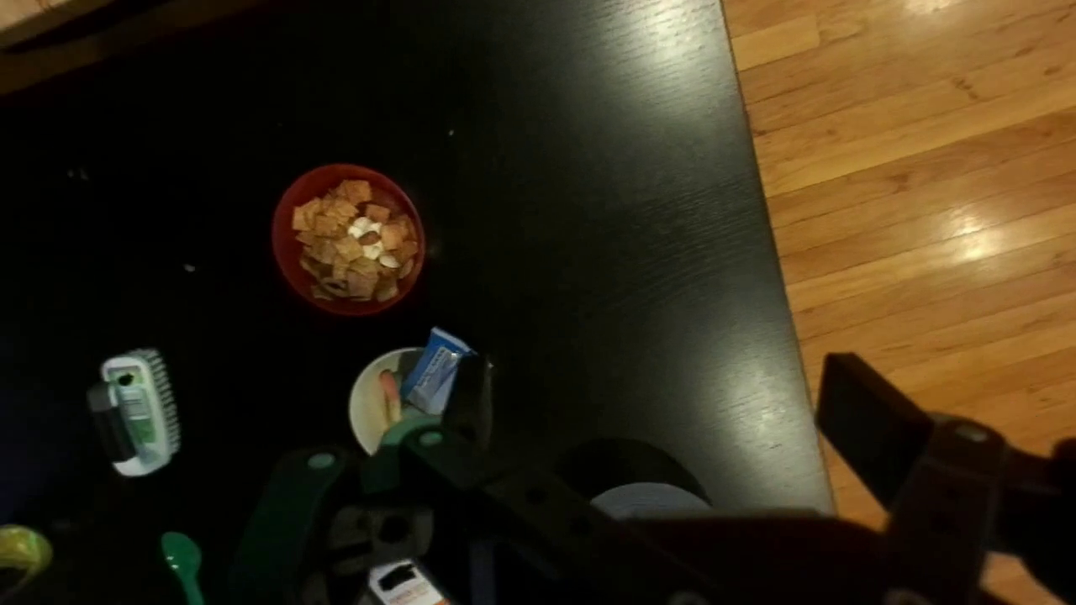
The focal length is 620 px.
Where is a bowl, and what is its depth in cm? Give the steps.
Location: (312, 186)
Endpoints: (312, 169), (383, 310)
Size in pixels = √((383 - 312)² + (310 - 169)²) = 158 px
Real size ≈ 12.2 cm
Depth = focal length × real size / size in pixels = 620 × 12.2 / 158 = 47.9 cm
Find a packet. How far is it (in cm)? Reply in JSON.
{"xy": [427, 383], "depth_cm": 50.5}
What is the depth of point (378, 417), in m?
0.537
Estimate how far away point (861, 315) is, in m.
1.331
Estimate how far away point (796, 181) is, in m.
1.267
